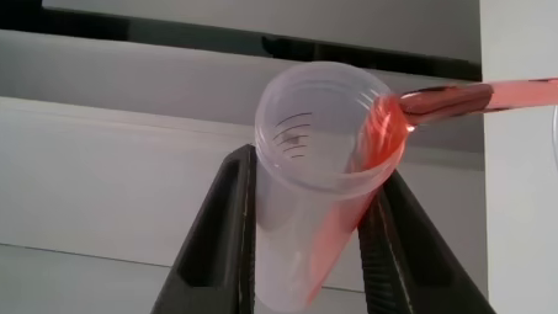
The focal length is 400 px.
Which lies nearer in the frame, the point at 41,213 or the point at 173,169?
the point at 173,169

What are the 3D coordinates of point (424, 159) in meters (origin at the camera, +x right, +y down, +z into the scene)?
(0.323, 0.006, 0.897)

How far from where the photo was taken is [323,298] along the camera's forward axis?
1045 millimetres

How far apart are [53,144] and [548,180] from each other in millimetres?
966

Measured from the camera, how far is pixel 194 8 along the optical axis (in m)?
1.487

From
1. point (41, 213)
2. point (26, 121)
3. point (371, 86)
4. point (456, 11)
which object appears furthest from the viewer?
point (456, 11)

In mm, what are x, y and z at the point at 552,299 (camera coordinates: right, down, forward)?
(164, 86, 239)

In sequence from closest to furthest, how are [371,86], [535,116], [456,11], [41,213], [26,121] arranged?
[371,86] → [535,116] → [26,121] → [41,213] → [456,11]

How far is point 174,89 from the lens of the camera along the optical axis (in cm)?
110.4

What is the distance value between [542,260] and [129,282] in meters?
1.020

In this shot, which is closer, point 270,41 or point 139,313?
point 139,313

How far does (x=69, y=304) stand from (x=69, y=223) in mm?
223

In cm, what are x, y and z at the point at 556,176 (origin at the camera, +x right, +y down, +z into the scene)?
(17.2, 1.2, 25.2)

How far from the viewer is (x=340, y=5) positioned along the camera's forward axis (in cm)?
151.2

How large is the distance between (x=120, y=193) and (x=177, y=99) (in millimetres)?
311

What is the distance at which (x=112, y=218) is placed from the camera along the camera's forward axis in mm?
1008

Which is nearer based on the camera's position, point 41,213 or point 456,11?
point 41,213

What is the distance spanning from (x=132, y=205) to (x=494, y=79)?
86.8 cm

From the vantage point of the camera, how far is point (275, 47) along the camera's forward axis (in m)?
1.542

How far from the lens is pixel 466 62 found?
1516 mm

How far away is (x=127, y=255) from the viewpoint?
1.061 metres

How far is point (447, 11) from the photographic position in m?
1.527

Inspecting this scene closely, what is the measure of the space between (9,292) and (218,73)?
0.827 meters
